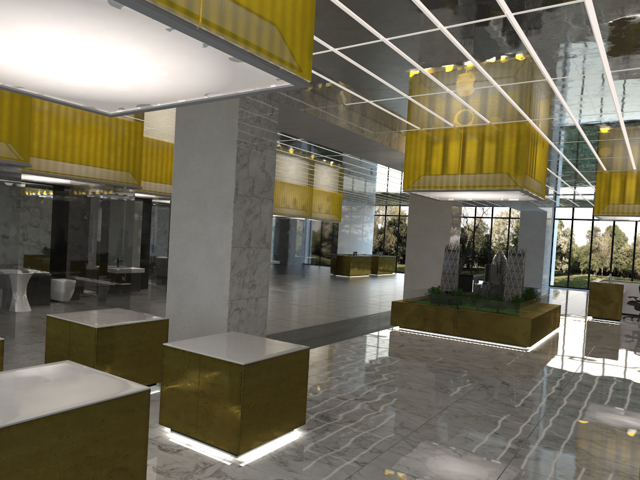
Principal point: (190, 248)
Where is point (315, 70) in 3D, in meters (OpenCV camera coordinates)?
(2.46, -3.48, 10.47)

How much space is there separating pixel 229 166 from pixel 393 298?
17858mm

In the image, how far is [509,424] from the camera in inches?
314

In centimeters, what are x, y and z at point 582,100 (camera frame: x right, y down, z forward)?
(849, -318, 1154)

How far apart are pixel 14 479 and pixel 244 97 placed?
7961mm

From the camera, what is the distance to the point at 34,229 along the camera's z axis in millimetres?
16475

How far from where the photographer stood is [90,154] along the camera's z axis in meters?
15.1

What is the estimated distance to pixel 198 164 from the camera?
10.6m

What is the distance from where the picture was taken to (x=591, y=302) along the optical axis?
21.3 metres

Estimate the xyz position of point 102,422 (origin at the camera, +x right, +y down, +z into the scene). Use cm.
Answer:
(-75, 147, 452)

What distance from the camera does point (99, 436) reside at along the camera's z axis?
4505 millimetres

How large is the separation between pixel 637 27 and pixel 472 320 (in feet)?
29.0

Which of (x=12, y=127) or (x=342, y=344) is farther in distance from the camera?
(x=342, y=344)

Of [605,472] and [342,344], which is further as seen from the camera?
[342,344]

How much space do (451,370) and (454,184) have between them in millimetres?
5902

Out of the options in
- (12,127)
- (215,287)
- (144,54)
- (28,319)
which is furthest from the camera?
(28,319)

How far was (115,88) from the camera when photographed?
5.89 metres

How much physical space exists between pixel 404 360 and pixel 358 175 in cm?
1677

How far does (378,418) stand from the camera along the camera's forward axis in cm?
790

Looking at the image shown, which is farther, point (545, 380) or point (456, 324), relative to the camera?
point (456, 324)

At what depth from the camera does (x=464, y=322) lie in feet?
48.8

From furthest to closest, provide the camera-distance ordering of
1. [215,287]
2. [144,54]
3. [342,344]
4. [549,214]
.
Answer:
[549,214] → [342,344] → [215,287] → [144,54]

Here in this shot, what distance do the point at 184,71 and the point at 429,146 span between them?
12.3m
